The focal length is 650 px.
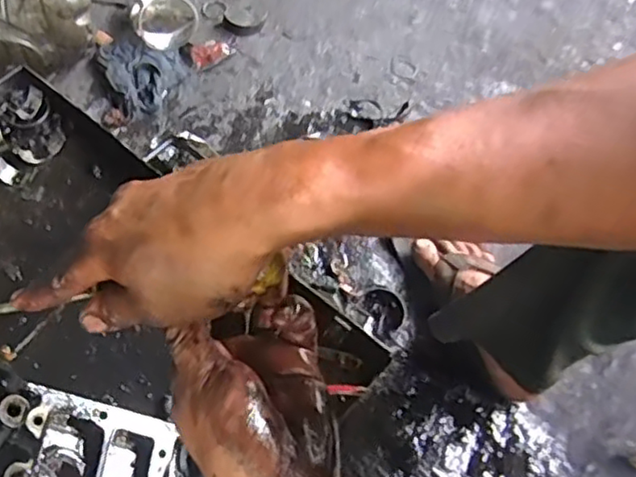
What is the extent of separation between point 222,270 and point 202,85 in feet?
2.73

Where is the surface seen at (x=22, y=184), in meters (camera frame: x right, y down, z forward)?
(-0.426, -0.080, 0.877)

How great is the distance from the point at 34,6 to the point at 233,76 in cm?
33.2

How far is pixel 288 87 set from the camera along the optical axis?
108.1 cm

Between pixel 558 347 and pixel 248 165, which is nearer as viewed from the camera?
pixel 248 165

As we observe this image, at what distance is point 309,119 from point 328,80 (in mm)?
95

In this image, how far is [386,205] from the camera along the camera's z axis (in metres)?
0.27

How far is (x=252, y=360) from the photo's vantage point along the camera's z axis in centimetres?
33.9

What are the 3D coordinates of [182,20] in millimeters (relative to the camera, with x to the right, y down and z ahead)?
(-229, -364, 1075)

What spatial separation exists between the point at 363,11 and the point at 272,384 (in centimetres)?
99.5

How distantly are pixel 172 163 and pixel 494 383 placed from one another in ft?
1.74

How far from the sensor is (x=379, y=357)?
864 millimetres

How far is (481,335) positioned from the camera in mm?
799

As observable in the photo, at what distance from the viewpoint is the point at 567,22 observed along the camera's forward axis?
4.208 ft

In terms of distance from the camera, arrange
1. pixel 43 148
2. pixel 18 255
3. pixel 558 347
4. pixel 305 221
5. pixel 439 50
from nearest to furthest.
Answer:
pixel 305 221
pixel 558 347
pixel 18 255
pixel 43 148
pixel 439 50

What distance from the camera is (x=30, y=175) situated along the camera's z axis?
88.2cm

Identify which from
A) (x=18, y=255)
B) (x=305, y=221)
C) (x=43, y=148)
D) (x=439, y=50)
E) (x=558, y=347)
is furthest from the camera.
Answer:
(x=439, y=50)

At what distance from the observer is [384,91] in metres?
1.11

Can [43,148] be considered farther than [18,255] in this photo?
Yes

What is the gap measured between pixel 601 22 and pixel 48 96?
98.6 cm

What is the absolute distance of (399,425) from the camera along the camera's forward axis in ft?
2.75

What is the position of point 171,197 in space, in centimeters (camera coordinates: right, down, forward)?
(-6.5, -1.9, 28.1)
